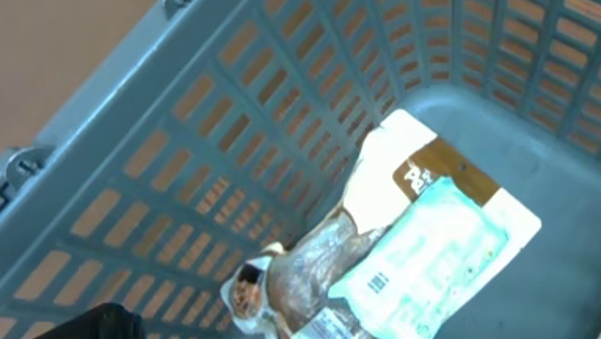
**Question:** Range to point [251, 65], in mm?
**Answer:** Somewhere near 283 mm.

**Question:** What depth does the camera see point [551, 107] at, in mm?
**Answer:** Looks like 360 mm.

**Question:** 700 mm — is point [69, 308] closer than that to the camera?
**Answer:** Yes

